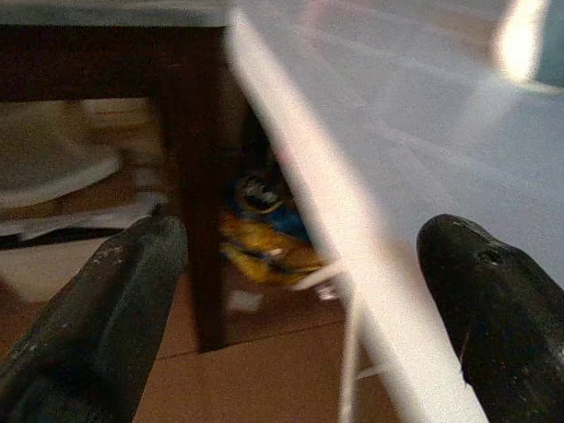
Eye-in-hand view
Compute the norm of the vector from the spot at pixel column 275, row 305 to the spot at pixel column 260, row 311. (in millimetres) Around 36 mm, point to point.
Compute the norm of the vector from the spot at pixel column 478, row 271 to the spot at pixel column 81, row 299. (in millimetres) Around 74 mm, point to point.
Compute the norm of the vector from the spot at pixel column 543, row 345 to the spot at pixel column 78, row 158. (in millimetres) Around 900 mm, point to point.
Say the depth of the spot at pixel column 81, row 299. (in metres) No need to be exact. Its depth is about 0.06 m.
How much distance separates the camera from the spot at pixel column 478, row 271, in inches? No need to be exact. It's about 3 in away.
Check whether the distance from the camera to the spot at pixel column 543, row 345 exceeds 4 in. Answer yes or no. No.
